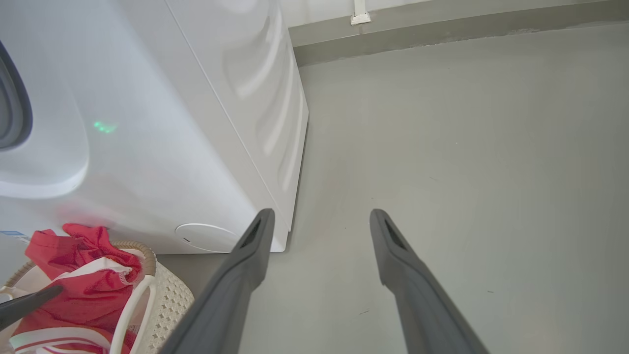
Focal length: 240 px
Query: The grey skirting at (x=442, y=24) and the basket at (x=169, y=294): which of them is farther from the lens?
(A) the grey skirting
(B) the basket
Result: (A)
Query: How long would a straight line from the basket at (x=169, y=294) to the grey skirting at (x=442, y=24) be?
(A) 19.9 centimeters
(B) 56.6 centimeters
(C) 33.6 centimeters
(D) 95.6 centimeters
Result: (D)
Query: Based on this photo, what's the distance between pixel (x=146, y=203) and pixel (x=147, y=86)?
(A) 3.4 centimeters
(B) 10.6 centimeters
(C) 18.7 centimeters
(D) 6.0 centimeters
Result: (C)
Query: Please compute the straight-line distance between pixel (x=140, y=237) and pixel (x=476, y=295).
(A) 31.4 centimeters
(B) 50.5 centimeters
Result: (B)
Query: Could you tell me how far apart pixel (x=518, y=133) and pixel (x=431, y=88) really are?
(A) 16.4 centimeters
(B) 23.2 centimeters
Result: (B)
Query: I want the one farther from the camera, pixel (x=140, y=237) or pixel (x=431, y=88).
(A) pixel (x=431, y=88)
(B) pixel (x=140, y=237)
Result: (A)
